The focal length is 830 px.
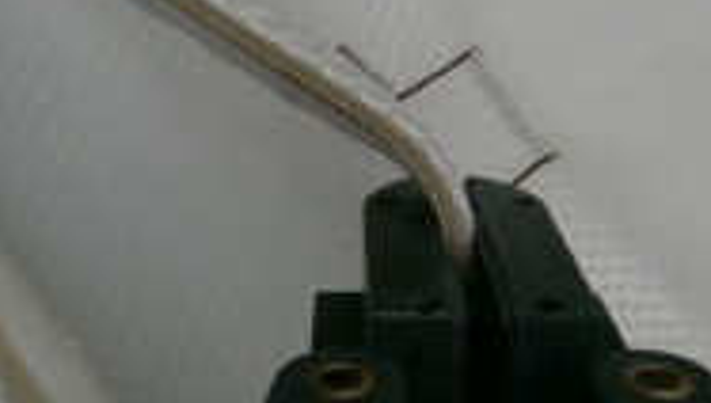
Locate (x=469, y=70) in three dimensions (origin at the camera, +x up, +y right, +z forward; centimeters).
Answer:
(3.1, 2.7, 19.6)

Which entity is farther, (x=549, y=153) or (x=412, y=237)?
(x=549, y=153)

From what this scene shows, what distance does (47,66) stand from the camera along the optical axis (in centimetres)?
15.7

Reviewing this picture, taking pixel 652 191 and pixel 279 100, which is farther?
pixel 652 191

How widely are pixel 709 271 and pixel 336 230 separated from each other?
0.332ft

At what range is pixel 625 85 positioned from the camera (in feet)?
0.723

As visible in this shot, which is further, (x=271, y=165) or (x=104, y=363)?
(x=271, y=165)

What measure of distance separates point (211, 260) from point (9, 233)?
0.035 metres

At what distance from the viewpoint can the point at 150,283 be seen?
0.149 m

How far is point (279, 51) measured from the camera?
101mm

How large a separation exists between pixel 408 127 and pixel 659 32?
0.534 feet

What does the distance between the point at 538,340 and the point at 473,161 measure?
111 mm

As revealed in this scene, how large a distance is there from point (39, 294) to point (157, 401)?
0.027 meters

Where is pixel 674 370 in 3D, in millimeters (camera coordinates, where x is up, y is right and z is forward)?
(-15, 28, 72)

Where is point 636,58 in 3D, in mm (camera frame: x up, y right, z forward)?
(40, 78, 226)

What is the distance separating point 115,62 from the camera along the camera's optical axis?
0.162 m

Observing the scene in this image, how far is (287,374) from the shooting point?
7.2 centimetres

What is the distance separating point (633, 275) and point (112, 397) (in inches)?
4.57

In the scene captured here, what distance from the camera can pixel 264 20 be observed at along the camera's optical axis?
0.105m

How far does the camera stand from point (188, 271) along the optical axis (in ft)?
0.499

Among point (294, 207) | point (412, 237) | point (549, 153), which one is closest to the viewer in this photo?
point (412, 237)

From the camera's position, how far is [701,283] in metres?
0.203

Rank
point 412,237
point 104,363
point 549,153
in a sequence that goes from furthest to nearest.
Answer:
point 549,153 > point 104,363 > point 412,237
